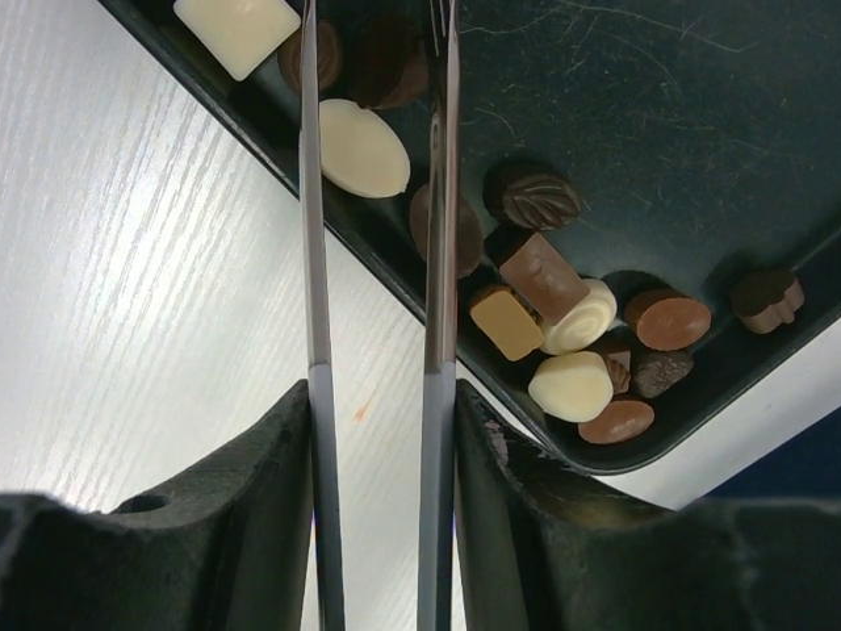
> Align with the white square: left or right?
left
> I need the approach-axis distance from the fingertips to the white square.
9.4 centimetres
